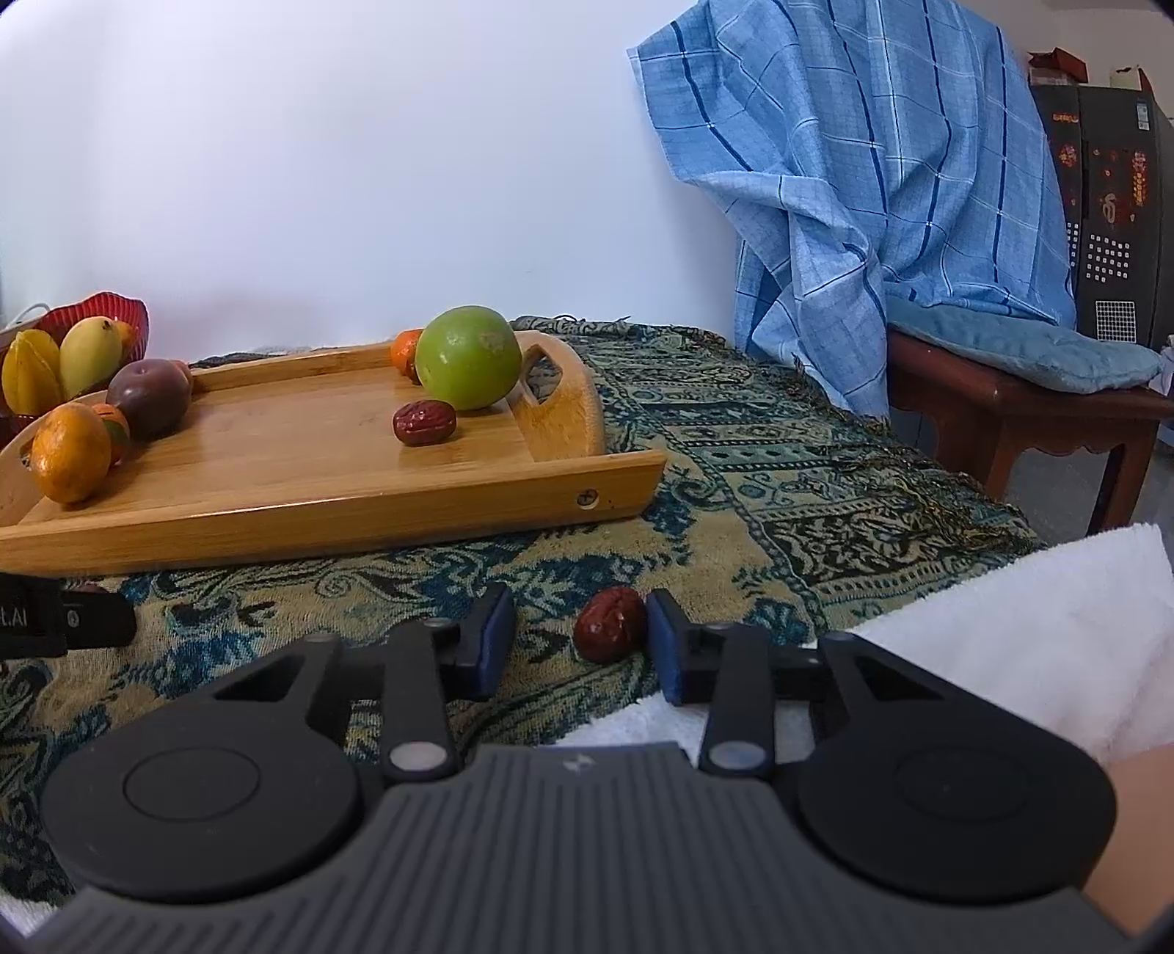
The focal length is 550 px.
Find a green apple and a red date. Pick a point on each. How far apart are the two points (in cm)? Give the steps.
Green apple: at (467, 352), depth ≈ 27.7 cm
Red date: at (422, 422), depth ≈ 25.7 cm
Offset across the image ≈ 4.2 cm
Depth offset = 27.7 - 25.7 = 2.0 cm
Total distance = √(offset across the image² + depth offset²) = √(4.2² + 2.0²) = 4.7 cm
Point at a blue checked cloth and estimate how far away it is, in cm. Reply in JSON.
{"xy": [870, 144], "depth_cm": 57.2}
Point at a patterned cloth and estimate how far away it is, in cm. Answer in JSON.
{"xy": [792, 518], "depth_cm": 22.4}
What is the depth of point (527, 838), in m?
0.044
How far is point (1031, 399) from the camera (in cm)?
36.6
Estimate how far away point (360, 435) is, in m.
0.275
